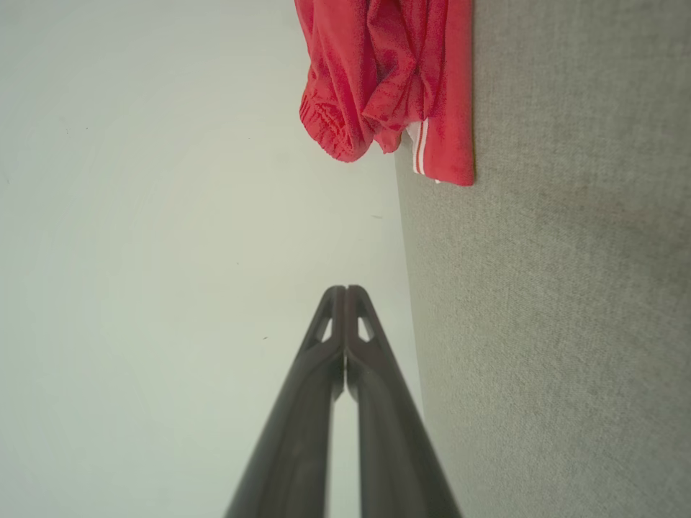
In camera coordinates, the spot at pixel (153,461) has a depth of 78 centimeters.
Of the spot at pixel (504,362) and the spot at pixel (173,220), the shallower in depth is the spot at pixel (504,362).
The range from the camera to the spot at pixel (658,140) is 10 centimeters.
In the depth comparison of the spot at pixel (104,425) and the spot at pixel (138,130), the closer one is the spot at pixel (138,130).
